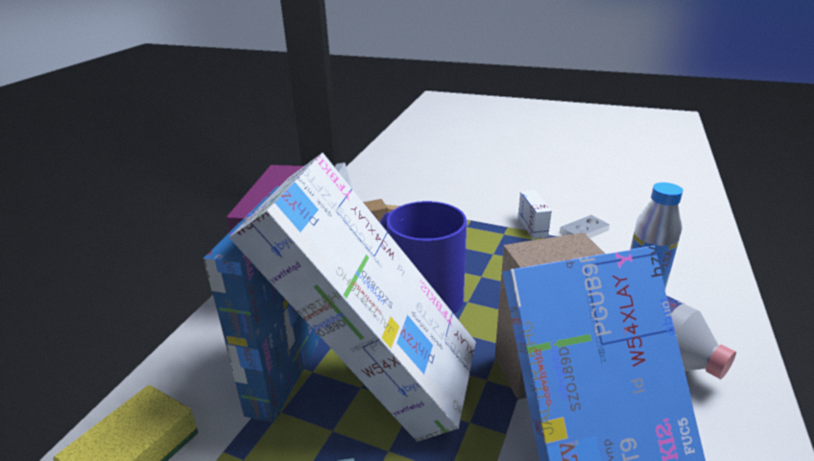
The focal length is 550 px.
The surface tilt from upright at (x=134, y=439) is 90°.
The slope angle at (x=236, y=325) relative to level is 90°.
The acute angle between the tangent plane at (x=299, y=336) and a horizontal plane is 90°.
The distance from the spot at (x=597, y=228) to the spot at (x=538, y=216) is 92 millimetres.
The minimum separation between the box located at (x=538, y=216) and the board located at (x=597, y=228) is 19 millimetres.
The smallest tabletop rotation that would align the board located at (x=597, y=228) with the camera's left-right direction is 32°.
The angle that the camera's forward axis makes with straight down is 59°.
